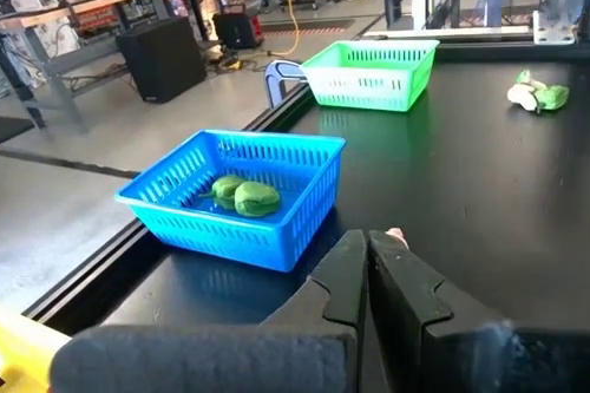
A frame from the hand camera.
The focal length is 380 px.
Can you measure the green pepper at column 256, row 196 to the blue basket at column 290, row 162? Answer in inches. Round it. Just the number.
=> 2
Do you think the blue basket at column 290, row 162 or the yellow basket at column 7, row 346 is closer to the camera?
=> yellow basket
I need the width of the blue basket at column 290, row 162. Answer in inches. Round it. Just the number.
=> 6
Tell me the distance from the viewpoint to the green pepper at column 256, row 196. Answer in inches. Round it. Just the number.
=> 13
